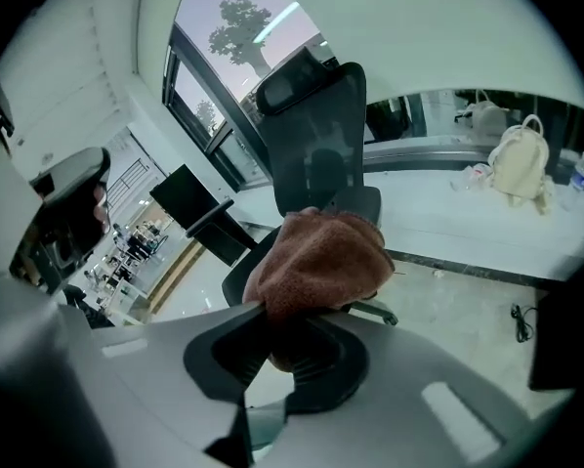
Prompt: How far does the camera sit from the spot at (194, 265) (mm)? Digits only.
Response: 2118

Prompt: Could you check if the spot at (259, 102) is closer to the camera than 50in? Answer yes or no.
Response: yes

